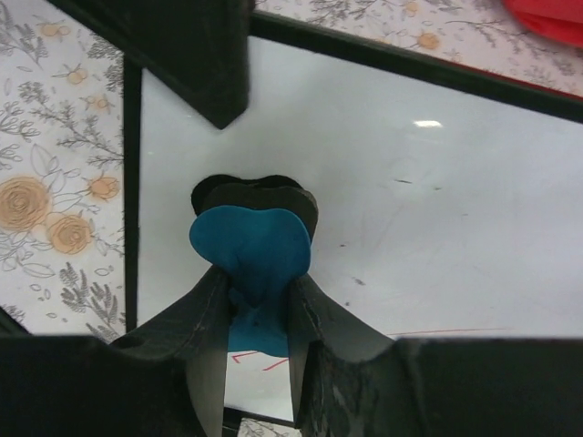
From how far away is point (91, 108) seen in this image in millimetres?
282

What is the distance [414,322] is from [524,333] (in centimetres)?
4.0

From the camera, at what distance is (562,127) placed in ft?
0.363

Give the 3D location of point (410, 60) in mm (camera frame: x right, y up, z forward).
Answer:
(30, 41, 105)

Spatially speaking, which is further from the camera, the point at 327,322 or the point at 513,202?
the point at 513,202

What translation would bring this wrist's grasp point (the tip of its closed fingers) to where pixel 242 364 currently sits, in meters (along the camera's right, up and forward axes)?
(-0.011, -0.052, 0.042)

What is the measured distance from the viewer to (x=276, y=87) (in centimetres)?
10.9

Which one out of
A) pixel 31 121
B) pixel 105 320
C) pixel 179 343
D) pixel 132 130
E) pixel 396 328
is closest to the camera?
pixel 179 343

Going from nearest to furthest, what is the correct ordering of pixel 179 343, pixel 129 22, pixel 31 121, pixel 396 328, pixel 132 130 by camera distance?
pixel 179 343
pixel 129 22
pixel 132 130
pixel 396 328
pixel 31 121

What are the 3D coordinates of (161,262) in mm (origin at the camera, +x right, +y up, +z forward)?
(-51, -17, 150)

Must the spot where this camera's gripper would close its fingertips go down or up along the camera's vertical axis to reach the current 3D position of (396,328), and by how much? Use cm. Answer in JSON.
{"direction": "down", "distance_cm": 2.4}

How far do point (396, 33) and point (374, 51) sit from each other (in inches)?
11.51

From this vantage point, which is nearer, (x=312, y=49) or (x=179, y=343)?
(x=179, y=343)

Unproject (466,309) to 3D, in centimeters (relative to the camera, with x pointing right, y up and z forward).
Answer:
(6.4, -3.3, 15.0)

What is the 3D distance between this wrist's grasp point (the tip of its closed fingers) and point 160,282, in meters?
0.042

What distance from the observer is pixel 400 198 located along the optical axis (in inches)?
4.89

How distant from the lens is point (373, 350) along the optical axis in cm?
7.1

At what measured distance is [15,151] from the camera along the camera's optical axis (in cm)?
26.2

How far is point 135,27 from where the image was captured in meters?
0.094

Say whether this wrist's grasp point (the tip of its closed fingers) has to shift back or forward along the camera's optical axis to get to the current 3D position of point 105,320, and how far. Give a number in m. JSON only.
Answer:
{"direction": "forward", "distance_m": 0.096}

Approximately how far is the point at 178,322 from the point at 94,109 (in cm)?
25.4

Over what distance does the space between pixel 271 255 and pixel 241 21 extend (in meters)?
0.064

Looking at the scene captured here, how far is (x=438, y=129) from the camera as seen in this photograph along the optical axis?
11.1 cm

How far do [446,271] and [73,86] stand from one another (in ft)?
0.937

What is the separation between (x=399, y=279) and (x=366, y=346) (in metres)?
0.074

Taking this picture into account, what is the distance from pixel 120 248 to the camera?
0.850 feet

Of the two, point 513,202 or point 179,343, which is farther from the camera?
point 513,202
